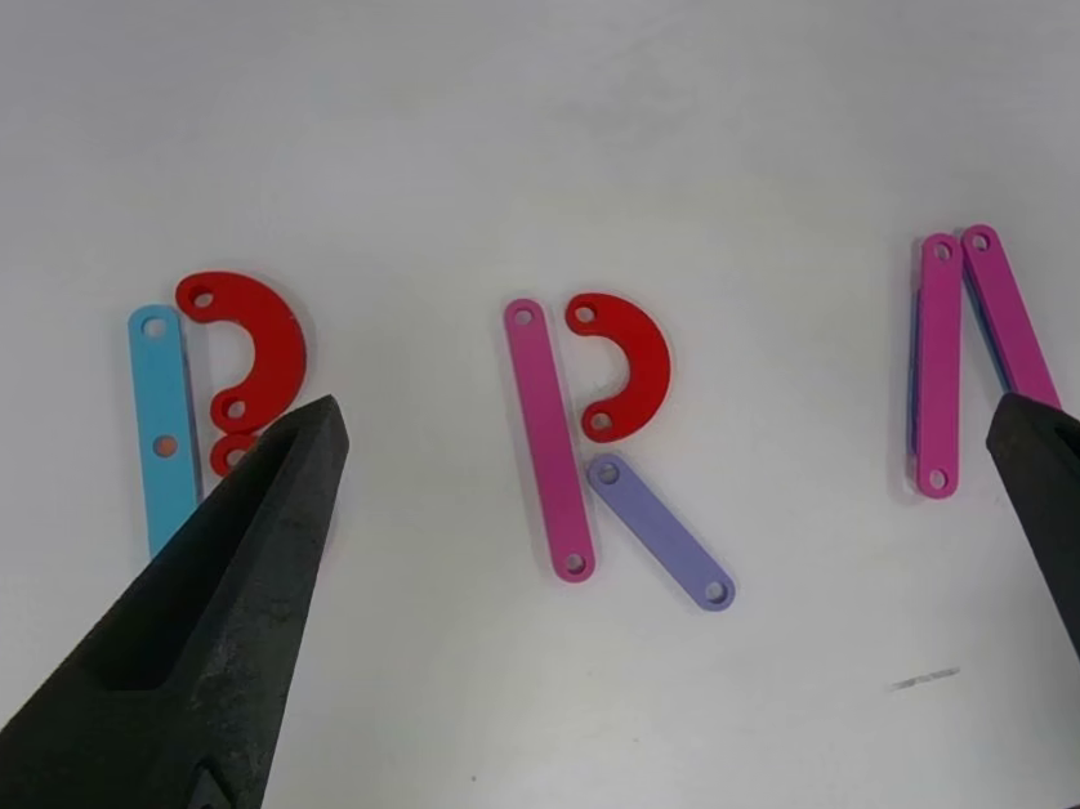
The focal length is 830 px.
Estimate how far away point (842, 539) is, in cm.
38.6
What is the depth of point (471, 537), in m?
0.363
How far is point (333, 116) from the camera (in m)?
0.384
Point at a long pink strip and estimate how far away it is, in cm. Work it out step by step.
Pixel: (944, 255)
Edge pixels: (934, 497), (940, 235)
Apparent size = sqrt((940 - 934)**2 + (497 - 235)**2) = 262 px
Real size ~ 13.1 cm
Depth = focal length * real size / apparent size = 830 * 13.1 / 262 = 41.5 cm
